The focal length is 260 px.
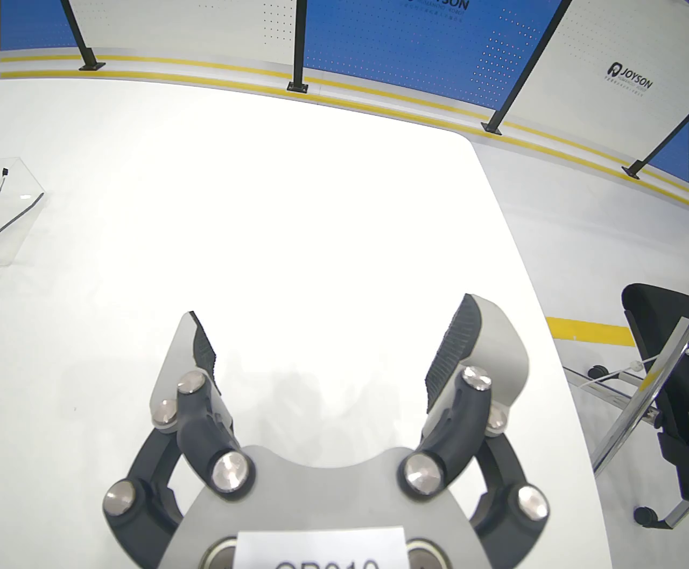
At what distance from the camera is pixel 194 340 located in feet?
0.315

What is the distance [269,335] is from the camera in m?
0.199

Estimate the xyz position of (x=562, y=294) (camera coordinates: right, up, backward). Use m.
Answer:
(1.116, -0.073, -1.235)

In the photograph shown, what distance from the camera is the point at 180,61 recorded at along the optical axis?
1.701m

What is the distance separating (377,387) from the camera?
0.188m

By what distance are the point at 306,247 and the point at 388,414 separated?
15.8 cm

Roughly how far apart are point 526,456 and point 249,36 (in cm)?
231.4

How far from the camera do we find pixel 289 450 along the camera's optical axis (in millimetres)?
159

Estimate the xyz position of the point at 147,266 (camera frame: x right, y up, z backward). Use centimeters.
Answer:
(-16.4, 1.1, -21.8)

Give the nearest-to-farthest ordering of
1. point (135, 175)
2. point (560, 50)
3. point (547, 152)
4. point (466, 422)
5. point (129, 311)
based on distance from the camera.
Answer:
point (466, 422) → point (129, 311) → point (135, 175) → point (560, 50) → point (547, 152)

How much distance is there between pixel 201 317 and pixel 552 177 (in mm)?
2313

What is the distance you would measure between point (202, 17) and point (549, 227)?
8.146ft

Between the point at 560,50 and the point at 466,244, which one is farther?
the point at 560,50

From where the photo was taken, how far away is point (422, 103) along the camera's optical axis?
74.80 inches

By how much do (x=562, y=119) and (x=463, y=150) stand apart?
234.9cm

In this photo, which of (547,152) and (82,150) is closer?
(82,150)

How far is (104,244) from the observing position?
223 millimetres

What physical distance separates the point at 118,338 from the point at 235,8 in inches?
84.93

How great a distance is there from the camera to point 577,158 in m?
1.881

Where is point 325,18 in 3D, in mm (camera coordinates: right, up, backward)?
(-77, 1604, -1474)

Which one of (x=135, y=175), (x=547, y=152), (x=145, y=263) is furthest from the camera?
(x=547, y=152)

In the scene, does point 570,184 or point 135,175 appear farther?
point 570,184

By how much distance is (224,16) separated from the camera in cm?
147.0
